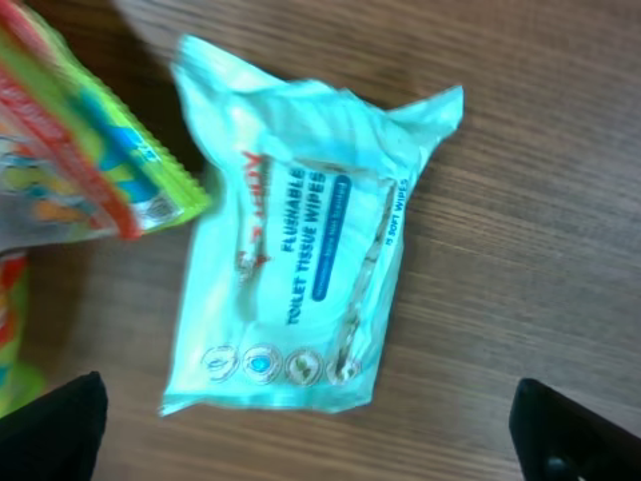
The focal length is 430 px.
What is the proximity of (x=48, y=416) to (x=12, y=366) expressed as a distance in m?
0.10

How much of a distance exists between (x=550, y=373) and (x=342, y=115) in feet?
0.48

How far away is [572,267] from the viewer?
0.17 meters

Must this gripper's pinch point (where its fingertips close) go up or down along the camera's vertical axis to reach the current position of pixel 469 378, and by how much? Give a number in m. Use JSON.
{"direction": "down", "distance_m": 0.025}

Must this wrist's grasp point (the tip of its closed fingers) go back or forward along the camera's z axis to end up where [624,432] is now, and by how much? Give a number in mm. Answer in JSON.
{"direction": "back", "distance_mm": 25}

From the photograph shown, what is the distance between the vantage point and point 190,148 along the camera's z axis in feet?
0.50

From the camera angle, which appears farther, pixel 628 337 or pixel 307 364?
pixel 628 337

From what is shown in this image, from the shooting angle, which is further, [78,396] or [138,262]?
[138,262]

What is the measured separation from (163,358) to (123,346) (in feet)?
0.06

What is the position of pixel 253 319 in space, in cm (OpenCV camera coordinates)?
(-2.4, 2.8, 15.1)

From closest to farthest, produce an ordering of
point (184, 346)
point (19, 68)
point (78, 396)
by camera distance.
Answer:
point (78, 396) → point (19, 68) → point (184, 346)

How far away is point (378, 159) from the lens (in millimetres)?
125

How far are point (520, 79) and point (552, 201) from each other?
1.80 inches

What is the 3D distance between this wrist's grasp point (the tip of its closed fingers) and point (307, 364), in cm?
6.5

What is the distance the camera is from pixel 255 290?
0.481 ft

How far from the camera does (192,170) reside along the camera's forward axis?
154 mm

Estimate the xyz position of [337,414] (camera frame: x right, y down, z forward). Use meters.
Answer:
(0.007, 0.079, 0.196)

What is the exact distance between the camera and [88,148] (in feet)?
0.38

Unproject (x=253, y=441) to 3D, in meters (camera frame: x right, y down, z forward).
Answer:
(-0.032, 0.095, 0.202)

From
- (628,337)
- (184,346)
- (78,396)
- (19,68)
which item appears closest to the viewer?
(78,396)

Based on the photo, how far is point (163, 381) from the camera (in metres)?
0.19

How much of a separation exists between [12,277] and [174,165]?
0.07 meters

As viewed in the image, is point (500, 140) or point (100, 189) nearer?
point (100, 189)

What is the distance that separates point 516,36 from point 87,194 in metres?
0.14

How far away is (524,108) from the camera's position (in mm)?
148

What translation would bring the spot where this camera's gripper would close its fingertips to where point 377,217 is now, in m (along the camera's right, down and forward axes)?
(0.020, -0.042, 0.037)

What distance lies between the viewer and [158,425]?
199mm
